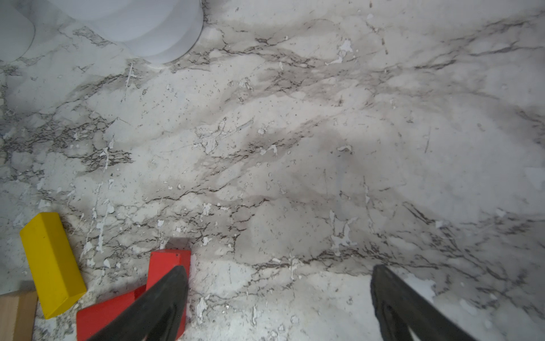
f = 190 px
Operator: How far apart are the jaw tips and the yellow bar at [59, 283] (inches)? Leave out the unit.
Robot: 8.4
